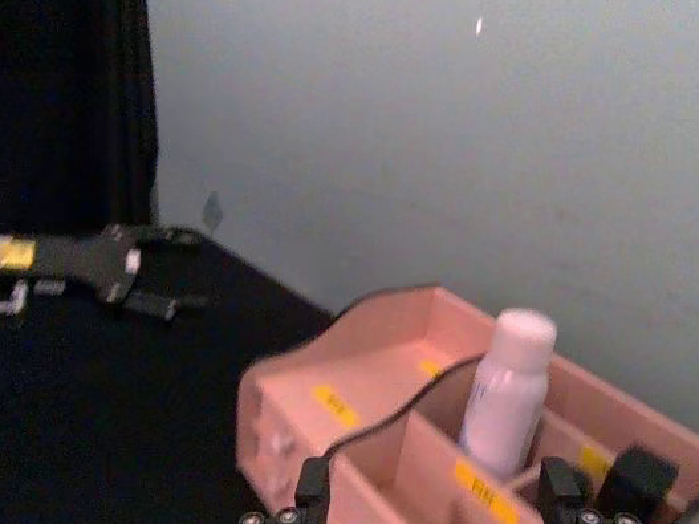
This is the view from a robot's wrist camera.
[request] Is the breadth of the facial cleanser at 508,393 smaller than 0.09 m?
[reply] Yes
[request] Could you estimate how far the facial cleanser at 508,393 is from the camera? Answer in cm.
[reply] About 29.7 cm.
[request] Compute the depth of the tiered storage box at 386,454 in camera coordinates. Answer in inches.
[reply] Looks like 13.8 in.
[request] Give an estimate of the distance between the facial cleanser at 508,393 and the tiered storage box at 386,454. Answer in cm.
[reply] About 10.3 cm apart.
